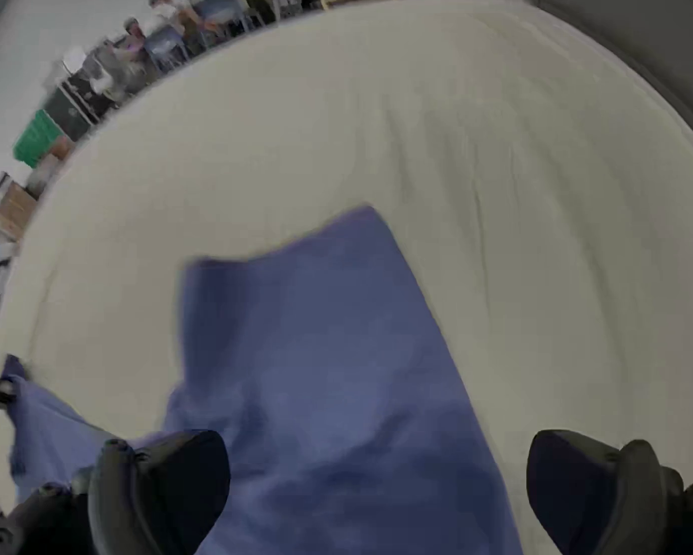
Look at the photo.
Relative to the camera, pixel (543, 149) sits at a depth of 7 inches.
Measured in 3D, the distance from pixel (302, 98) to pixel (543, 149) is 10 inches.
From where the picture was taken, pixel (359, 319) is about 6 inches away.
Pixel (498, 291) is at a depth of 6 inches.
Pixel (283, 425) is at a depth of 6 inches.
